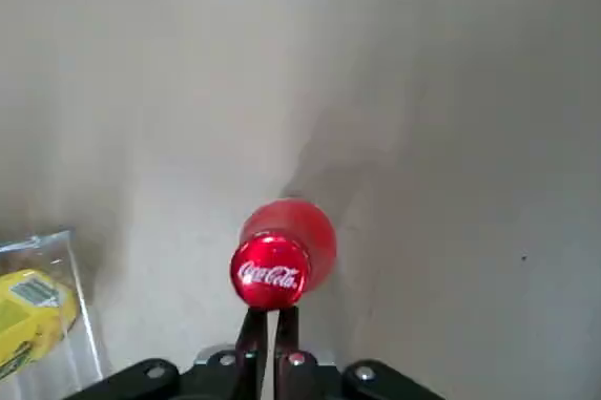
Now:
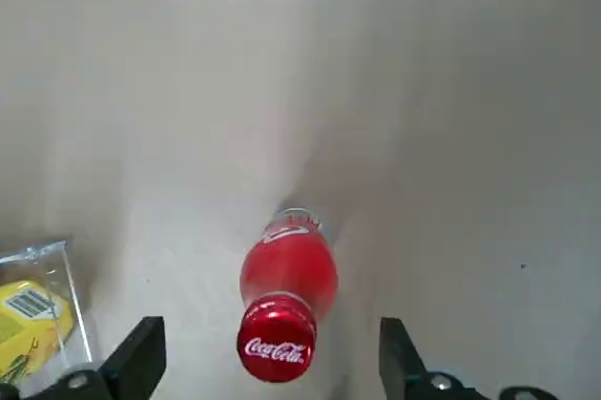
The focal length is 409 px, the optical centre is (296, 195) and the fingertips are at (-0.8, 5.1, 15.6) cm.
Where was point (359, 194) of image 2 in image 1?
[360, 185]
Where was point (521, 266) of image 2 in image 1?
[520, 258]
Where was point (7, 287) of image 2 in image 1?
[13, 275]
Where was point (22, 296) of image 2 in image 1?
[27, 284]
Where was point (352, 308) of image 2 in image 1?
[351, 298]
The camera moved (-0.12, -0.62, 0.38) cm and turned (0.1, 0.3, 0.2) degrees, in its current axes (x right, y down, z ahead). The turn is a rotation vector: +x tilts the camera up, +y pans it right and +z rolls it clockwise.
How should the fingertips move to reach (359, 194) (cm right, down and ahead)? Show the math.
In image 1: (360, 185)
Lens distortion: small
With the camera's turn undone = (360, 185) rotated by (-0.1, -0.3, -0.2) degrees = (358, 186)
Parallax in y = 186 - 194 = -8 px, too small to triangulate
Depth: about 31.7 cm
Right of the camera = (x - centre x) * depth / focal length = (359 - 296) * 31.7 / 409 = 4.9 cm
Down from the camera = (y - centre y) * depth / focal length = (194 - 195) * 31.7 / 409 = -0.1 cm
From the fingertips = (right, down, depth) - fingertips = (4.9, -0.1, 31.7) - (-0.8, 5.1, 15.6) = (5.7, -5.2, 16.1) cm
Between the fingers? no
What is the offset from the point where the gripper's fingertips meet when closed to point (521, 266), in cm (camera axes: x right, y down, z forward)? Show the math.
In image 1: (520, 258)
Lens distortion: small
With the camera's turn undone = (520, 258) rotated by (-0.1, -0.3, -0.2) degrees = (518, 258)
Parallax in y = 258 - 266 = -8 px, too small to triangulate
Depth: about 31.9 cm
Right of the camera: about 17.8 cm
Down from the camera: about 5.5 cm
From the fingertips = (right, down, depth) - fingertips = (17.8, 5.5, 31.9) - (-0.8, 5.1, 15.6) = (18.6, 0.4, 16.3) cm
Between the fingers? no
